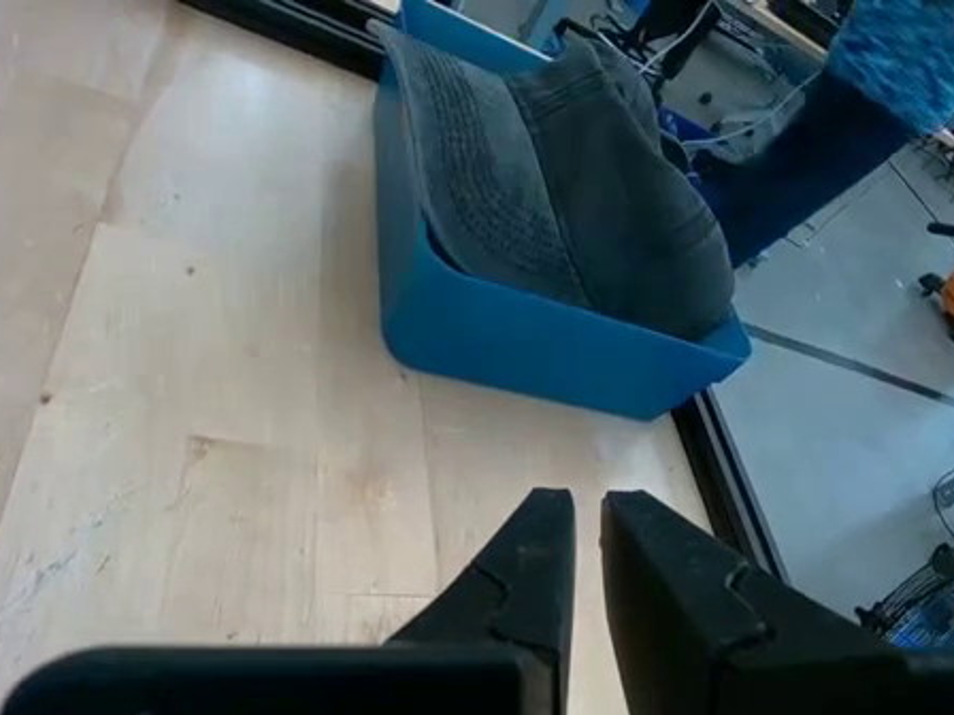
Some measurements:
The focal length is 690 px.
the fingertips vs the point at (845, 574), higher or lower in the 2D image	higher
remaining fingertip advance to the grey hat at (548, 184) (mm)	298
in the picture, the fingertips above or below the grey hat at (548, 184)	below
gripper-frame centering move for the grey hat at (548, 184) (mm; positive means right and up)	[4, 28]
